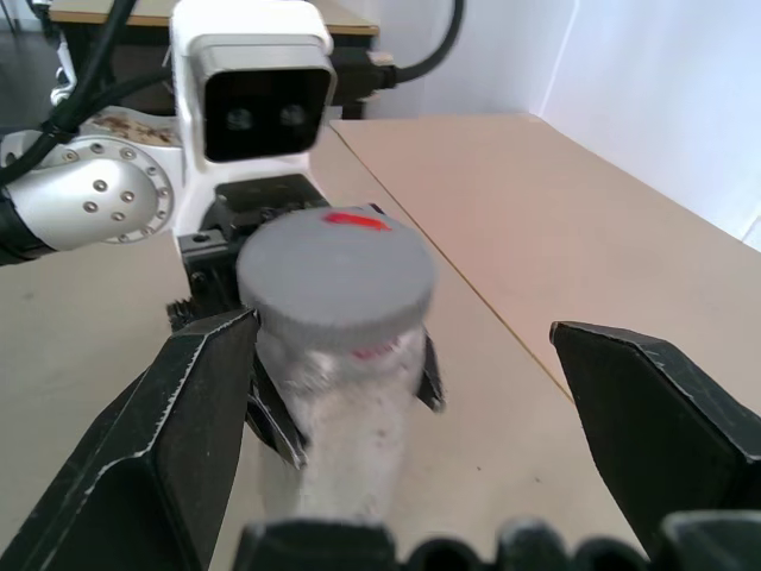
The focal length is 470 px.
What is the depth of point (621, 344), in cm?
7.8
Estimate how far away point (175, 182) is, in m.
0.229
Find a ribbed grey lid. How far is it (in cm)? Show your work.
Pixel: (337, 278)
Endpoints: (238, 279), (434, 279)
Size in pixels = 434 - 238 = 196 px
Actual size ~ 4.8 cm
Depth = focal length * actual size / size in pixels = 470 * 4.8 / 196 = 11.5 cm
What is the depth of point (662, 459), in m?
0.069
